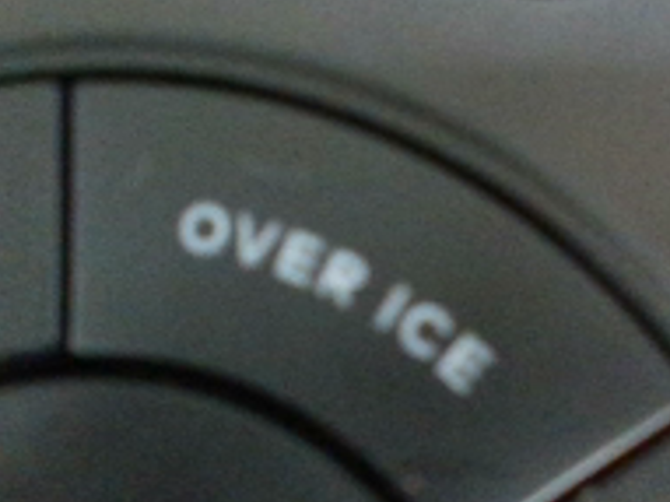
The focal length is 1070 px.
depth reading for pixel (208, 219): 5.0 cm
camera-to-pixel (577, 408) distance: 4.7 cm
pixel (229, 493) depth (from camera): 4.8 cm
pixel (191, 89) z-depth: 5.1 cm
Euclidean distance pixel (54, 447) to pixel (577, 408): 2.3 cm
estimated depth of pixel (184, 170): 5.0 cm
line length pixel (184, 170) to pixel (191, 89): 0.4 cm
